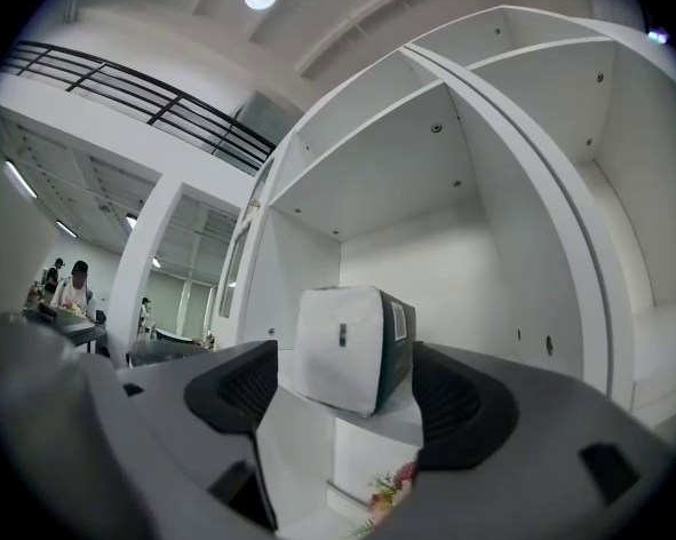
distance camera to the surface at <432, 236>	13.0 inches
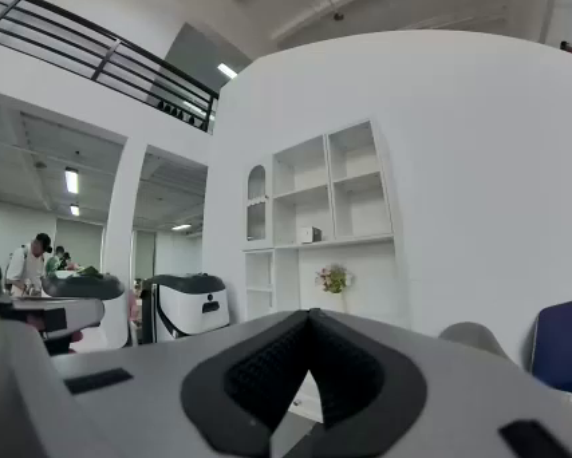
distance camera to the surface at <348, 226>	44.0 inches
